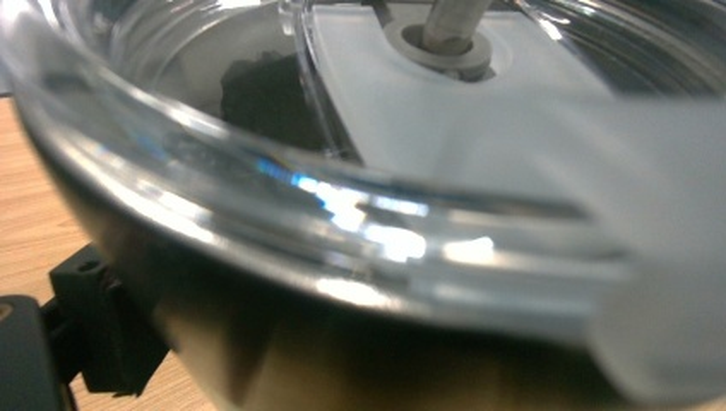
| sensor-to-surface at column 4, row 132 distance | 321 mm |
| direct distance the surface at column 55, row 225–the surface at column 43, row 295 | 60 mm |
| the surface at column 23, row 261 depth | 229 mm |
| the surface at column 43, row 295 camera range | 213 mm |
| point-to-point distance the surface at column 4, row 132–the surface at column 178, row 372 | 295 mm |
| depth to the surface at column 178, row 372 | 189 mm |
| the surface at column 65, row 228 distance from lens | 250 mm |
